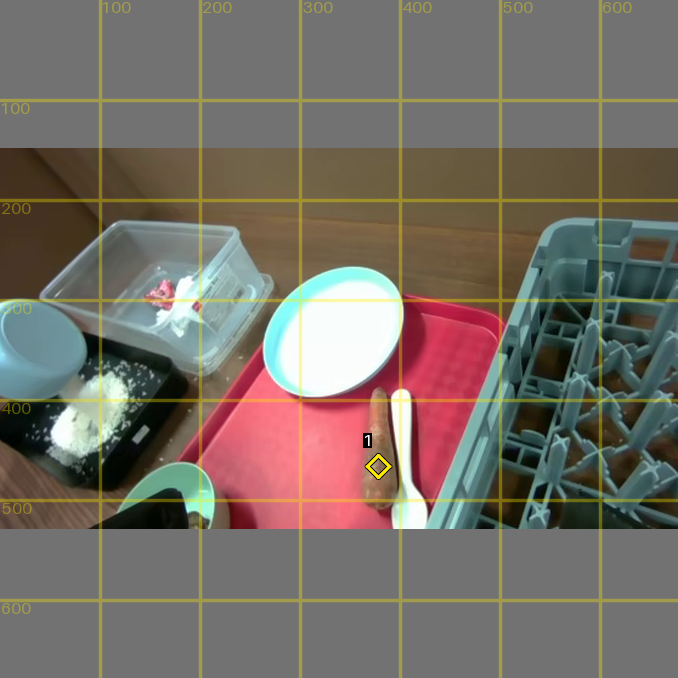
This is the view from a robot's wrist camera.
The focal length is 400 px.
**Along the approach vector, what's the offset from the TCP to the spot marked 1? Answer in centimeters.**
21.6

